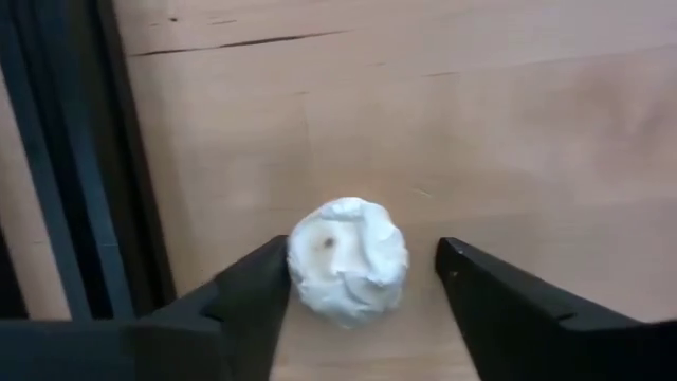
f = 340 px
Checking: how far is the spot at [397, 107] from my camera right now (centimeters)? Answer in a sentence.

Measured from the camera, the spot at [397, 107] is 9.9 centimetres away.

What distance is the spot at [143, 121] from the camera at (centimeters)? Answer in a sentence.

The camera sees the spot at [143, 121] at a depth of 10.3 centimetres.

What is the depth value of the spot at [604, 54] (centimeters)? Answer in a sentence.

The camera is separated from the spot at [604, 54] by 9.4 centimetres.

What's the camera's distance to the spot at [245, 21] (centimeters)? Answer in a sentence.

Relative to the camera, the spot at [245, 21] sits at a depth of 9.6 centimetres.

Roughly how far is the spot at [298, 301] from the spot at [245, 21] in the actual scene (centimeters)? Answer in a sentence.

A straight line from the spot at [298, 301] to the spot at [245, 21] would be 8.6 centimetres long.

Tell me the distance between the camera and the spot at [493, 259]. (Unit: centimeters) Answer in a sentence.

Seen from the camera, the spot at [493, 259] lies at a depth of 8.5 centimetres.

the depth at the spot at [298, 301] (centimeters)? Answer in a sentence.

From the viewpoint of this photo, the spot at [298, 301] is 11.2 centimetres away.

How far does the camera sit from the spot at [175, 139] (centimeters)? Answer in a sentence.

The depth of the spot at [175, 139] is 10.3 centimetres.

